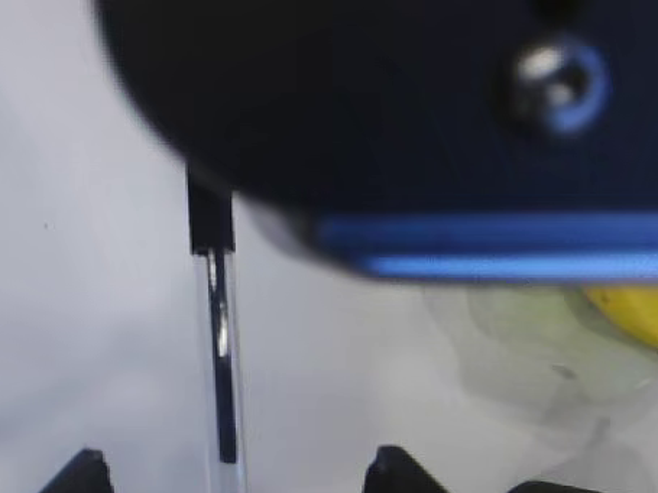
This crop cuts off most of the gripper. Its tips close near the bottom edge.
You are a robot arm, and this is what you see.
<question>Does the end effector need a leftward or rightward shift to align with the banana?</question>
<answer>Right</answer>
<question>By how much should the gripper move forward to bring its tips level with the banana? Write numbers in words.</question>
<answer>Twenty-nine centimetres</answer>
